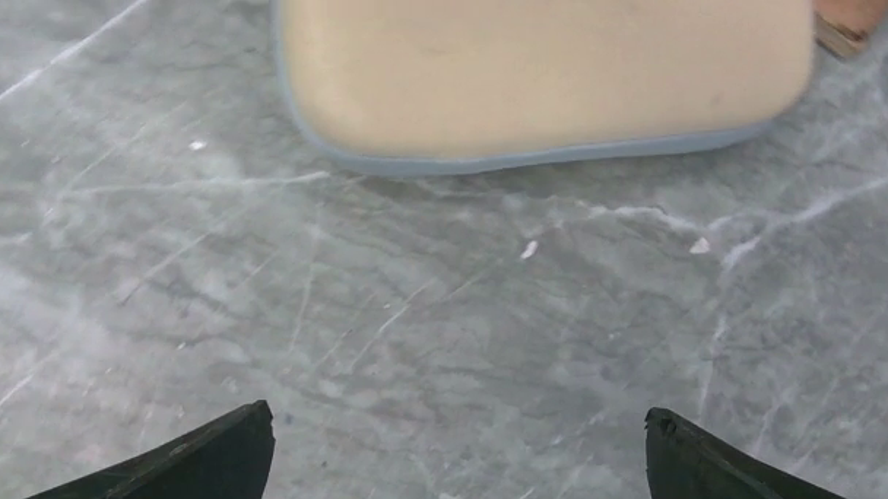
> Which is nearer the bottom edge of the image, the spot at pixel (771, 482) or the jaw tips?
the spot at pixel (771, 482)
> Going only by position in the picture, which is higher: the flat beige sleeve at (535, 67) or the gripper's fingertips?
the flat beige sleeve at (535, 67)
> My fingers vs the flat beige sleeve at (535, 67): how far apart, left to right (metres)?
0.022 m right
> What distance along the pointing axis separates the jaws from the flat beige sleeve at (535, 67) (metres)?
0.104 m
